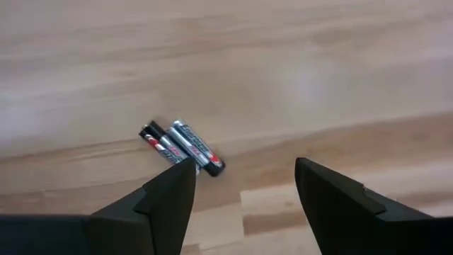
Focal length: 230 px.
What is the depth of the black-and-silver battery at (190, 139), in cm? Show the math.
Real span ≈ 5.0 cm
Endpoints: (173, 121), (220, 172)
Span in pixels = sqrt((220 - 173)^2 + (172 - 121)^2) = 69 px
Distance from the camera = focal length * real span / span in pixels = 230 * 5.0 / 69 = 16.7 cm
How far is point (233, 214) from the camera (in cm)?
19.4
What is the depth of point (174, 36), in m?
0.153
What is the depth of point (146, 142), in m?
0.171
